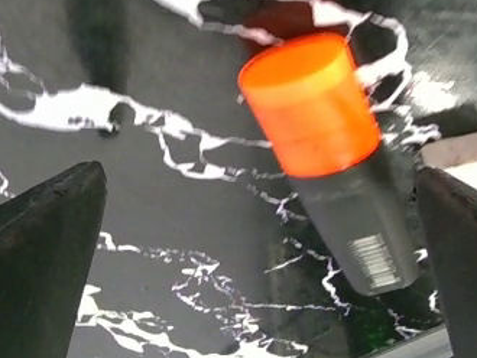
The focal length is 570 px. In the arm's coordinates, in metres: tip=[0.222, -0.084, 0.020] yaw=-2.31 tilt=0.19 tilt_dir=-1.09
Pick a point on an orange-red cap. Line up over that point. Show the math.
Orange-red cap: at (305, 97)
Where the gripper would land: (258, 139)
Error right in the picture ≈ 0.011 m
Error up in the picture ≈ 0.029 m
Picture right, in the arm's axes = (cos(yaw), sin(yaw)) = (cos(-2.31), sin(-2.31)) = (-0.674, -0.739)
Picture up, in the arm's axes = (-sin(yaw), cos(yaw)) = (0.739, -0.674)
Move = error right × picture right + error up × picture up = 0.011 × (-0.674, -0.739) + 0.029 × (0.739, -0.674) = (0.014, -0.028) m
Goal = tip + move = (0.222, -0.084) + (0.014, -0.028) = (0.236, -0.112) m
Distance to move = √(0.014² + (-0.028)²) = 0.031 m
Lined up to begin with (within 0.02 m)? 0.031 ≥ 0.02, so no
